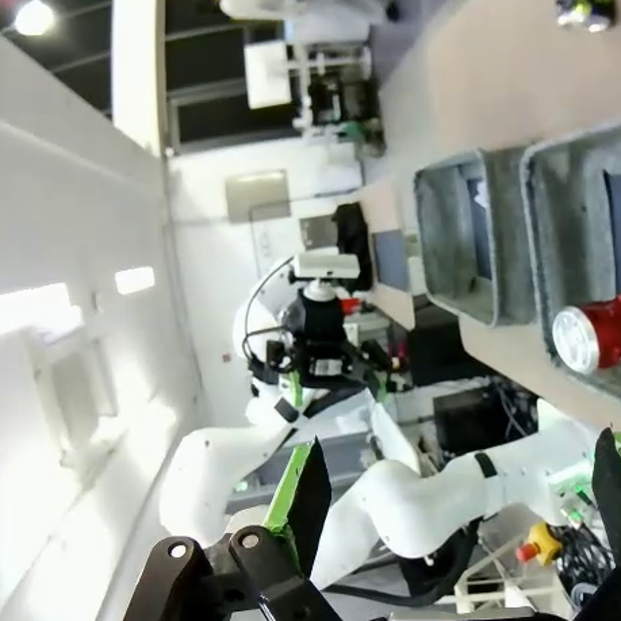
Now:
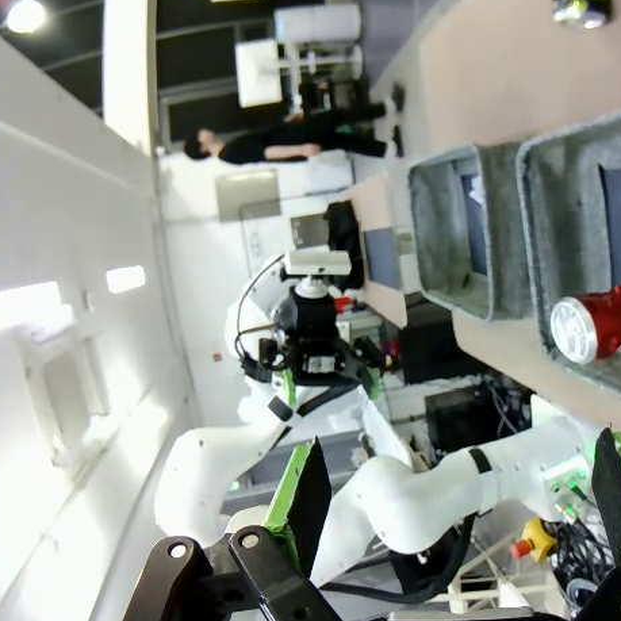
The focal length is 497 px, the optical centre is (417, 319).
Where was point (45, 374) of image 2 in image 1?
[53, 375]
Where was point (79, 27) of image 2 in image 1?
[87, 29]
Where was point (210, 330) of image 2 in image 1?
[219, 331]
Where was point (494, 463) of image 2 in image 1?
[499, 468]
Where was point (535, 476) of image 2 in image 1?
[540, 481]
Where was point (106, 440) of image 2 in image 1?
[114, 441]
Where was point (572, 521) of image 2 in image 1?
[578, 526]
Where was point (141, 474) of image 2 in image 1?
[149, 475]
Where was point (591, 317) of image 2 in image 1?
[593, 326]
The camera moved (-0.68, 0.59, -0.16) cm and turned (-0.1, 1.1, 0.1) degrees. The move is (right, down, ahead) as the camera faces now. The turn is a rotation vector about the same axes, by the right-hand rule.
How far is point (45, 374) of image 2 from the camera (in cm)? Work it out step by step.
Same point in image 1: (53, 375)
Lens distortion: too large to triangulate
Depth by eye: about 209.7 cm
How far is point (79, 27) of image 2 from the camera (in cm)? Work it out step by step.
Same point in image 1: (87, 29)
Lens distortion: too large to triangulate
Depth by eye: about 408.0 cm
